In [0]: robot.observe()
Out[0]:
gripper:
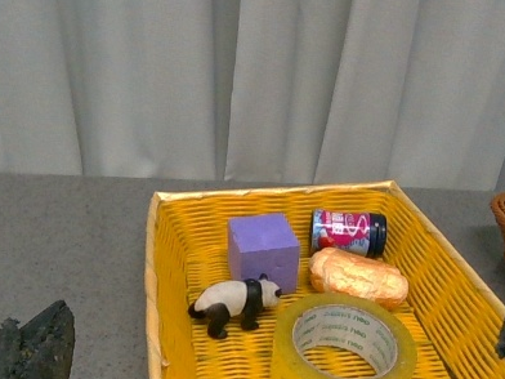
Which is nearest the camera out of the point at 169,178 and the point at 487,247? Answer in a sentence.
In the depth comparison of the point at 169,178 and the point at 487,247, the closer one is the point at 487,247.
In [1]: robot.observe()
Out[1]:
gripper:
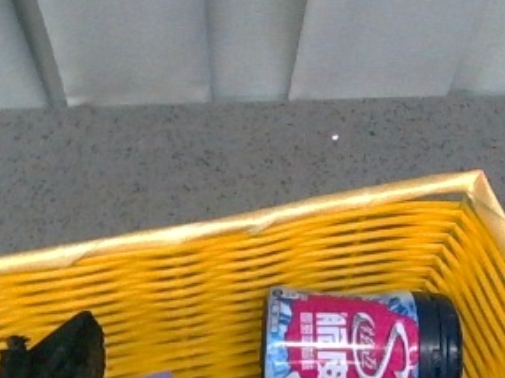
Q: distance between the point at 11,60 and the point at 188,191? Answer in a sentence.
The distance from the point at 11,60 to the point at 188,191 is 11.4 centimetres.
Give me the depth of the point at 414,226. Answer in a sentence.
In camera coordinates, the point at 414,226 has a depth of 31.4 centimetres.
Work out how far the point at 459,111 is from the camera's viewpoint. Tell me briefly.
The point at 459,111 sits 42.7 centimetres from the camera.
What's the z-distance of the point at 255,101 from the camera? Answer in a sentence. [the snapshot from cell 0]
The point at 255,101 lies at roughly 66.0 centimetres from the camera.
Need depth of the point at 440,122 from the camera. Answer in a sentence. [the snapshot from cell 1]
The camera is separated from the point at 440,122 by 42.1 centimetres.
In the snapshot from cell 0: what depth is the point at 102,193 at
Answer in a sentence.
In camera coordinates, the point at 102,193 has a depth of 68.8 centimetres.
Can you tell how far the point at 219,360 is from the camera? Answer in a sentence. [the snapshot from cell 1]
The point at 219,360 appears at a camera distance of 31.5 centimetres.
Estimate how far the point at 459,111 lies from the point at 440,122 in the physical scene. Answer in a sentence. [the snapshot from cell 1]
In the real scene, the point at 440,122 and the point at 459,111 are separated by 1.7 centimetres, point to point.
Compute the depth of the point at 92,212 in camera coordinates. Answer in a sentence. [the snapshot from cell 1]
The estimated depth of the point at 92,212 from the camera is 37.1 centimetres.
